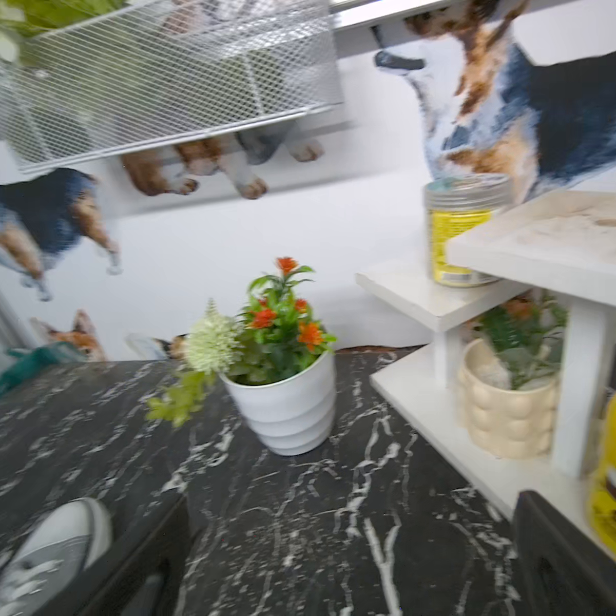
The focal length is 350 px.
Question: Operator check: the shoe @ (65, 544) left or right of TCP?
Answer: Left

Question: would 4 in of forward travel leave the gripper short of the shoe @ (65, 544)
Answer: Yes

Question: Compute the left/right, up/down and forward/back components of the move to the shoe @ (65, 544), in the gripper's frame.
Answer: Left 11.3 in / down 9.8 in / forward 5.5 in

